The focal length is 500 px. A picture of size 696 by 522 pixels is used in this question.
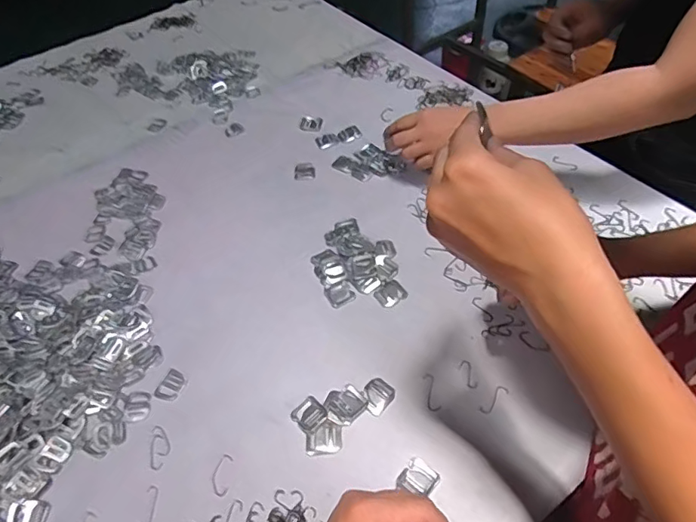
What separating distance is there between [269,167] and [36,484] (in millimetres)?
490

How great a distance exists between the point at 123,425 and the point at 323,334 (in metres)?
0.227

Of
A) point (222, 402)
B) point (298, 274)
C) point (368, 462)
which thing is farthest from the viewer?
point (298, 274)

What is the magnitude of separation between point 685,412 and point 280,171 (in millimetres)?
620

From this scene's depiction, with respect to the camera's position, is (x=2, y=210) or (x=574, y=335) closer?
(x=574, y=335)

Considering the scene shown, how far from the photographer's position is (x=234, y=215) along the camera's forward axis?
0.702 metres

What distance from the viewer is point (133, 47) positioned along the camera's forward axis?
104.4 cm

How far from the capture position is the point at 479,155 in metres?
0.251

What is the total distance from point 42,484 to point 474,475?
41.1 cm

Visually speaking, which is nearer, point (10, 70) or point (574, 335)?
point (574, 335)

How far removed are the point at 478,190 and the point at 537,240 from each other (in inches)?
1.46

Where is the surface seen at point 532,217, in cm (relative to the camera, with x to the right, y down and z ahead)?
(9.0, -2.1, 24.4)

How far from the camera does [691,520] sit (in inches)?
8.94

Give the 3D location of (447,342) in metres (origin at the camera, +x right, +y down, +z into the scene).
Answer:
(0.109, 0.090, 0.553)

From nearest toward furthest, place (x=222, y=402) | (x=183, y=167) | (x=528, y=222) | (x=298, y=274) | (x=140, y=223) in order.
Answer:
(x=528, y=222) < (x=222, y=402) < (x=298, y=274) < (x=140, y=223) < (x=183, y=167)

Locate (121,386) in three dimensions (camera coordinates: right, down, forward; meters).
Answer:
(-0.246, 0.137, 0.545)

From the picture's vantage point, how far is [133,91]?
3.059ft

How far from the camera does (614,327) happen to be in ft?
0.770

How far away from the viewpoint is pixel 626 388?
23.5 cm

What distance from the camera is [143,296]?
61.9 centimetres

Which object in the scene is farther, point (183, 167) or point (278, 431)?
point (183, 167)

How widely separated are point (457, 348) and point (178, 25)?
0.950 metres

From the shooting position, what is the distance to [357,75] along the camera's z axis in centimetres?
91.3
